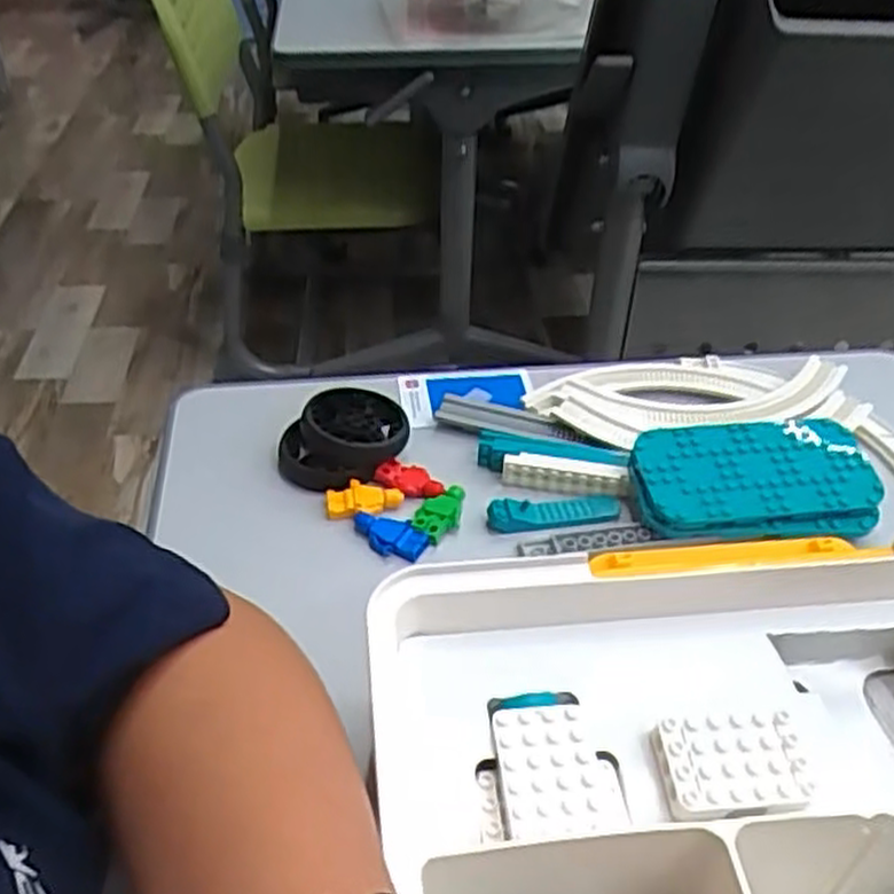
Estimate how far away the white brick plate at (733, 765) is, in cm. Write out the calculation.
Edges: (657, 765), (812, 765)
Real size ≈ 5.0 cm
Apparent size = 812 − 657 = 155 px
Focal length ≈ 890 px
Distance = focal length × real size / apparent size = 890 × 5.0 / 155 = 28.7 cm
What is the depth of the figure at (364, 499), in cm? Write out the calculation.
Edges: (324, 503), (403, 493)
Real size ≈ 4.2 cm
Apparent size = √((403 − 324)² + (503 − 493)²) = 80 px
Distance = focal length × real size / apparent size = 890 × 4.2 / 80 = 46.7 cm
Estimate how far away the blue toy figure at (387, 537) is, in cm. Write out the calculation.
Edges: (354, 527), (430, 544)
Real size ≈ 3.9 cm
Apparent size = √((430 − 354)² + (544 − 527)²) = 78 px
Distance = focal length × real size / apparent size = 890 × 3.9 / 78 = 44.5 cm
